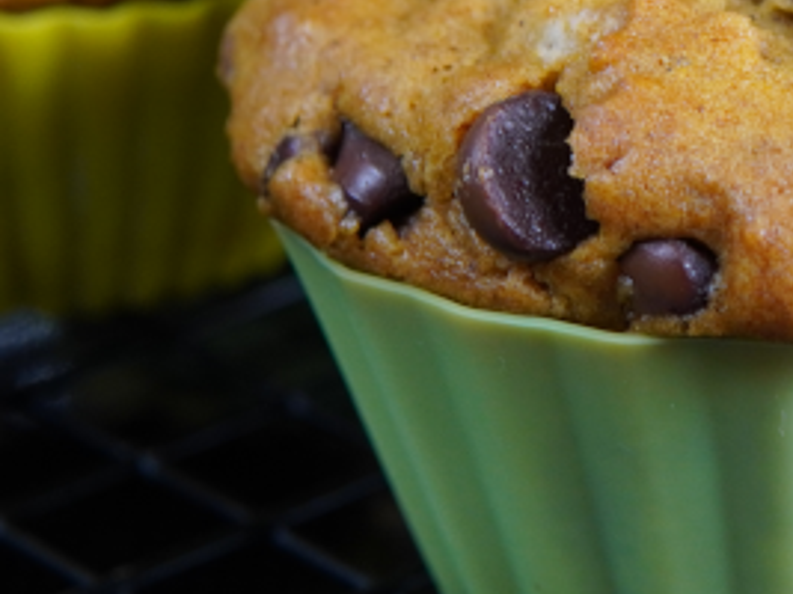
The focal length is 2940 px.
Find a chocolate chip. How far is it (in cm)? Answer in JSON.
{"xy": [524, 179], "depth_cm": 18.7}
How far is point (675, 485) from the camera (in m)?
0.192
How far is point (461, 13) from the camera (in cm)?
20.0
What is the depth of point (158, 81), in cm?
23.6
